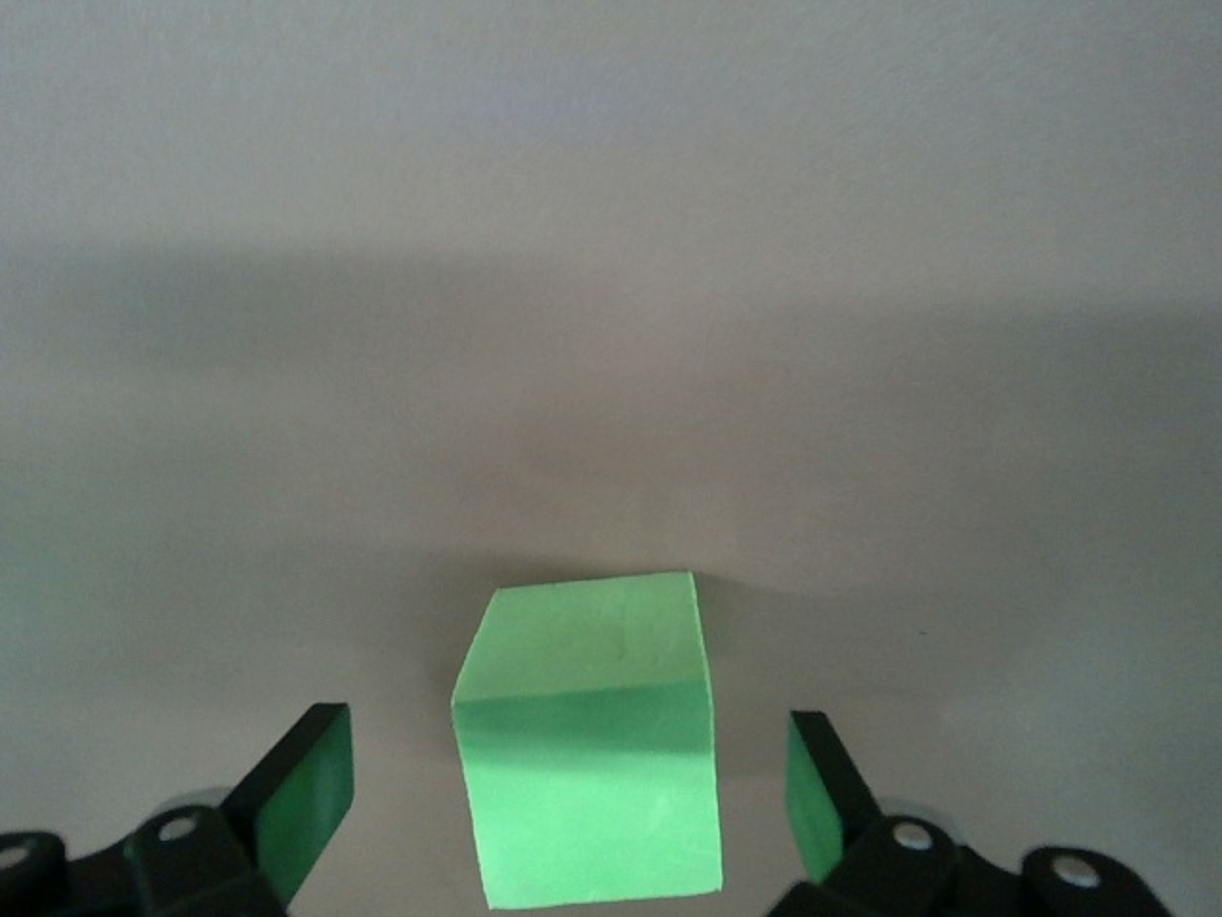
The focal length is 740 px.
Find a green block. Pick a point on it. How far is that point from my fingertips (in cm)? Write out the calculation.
Where the fingertips would meet: at (570, 746), depth ≈ 16.4 cm
Green block: at (583, 698), depth ≈ 16.1 cm
Ahead = object depth - fingertip depth = 16.1 - 16.4 = -0.3 cm
Right of the fingertips ≈ 0.3 cm
Down from the fingertips ≈ -1.2 cm
Straight-line distance = sqrt(ahead^2 + right^2 + down^2) = sqrt((-0.3)^2 + 0.3^2 + (-1.2)^2) = 1.3 cm
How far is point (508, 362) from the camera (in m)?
0.193
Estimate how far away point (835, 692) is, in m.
0.232
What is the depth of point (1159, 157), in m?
0.164
